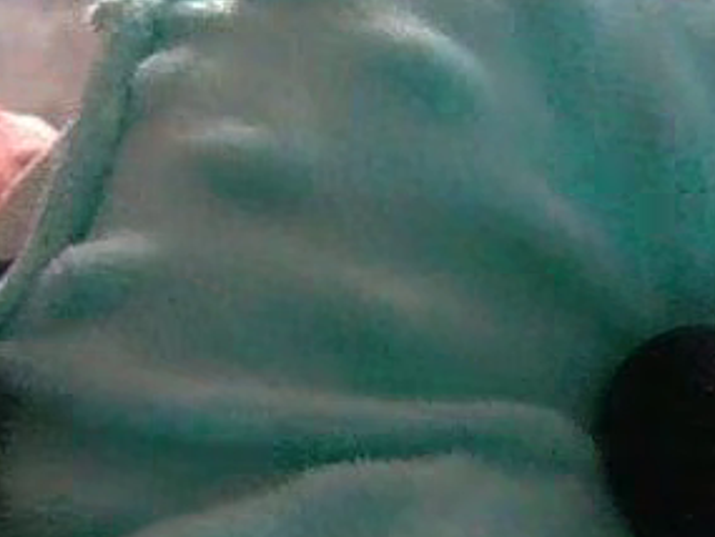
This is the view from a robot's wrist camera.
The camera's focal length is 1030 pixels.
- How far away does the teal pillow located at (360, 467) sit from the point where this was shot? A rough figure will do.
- 8 centimeters.
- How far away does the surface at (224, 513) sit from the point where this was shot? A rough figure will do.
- 8 centimeters.
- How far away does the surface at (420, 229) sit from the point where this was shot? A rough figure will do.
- 9 centimeters.
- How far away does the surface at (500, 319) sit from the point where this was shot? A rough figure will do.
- 9 centimeters.
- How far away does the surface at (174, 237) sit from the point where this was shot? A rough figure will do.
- 9 centimeters.
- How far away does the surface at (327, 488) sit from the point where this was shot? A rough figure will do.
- 8 centimeters.
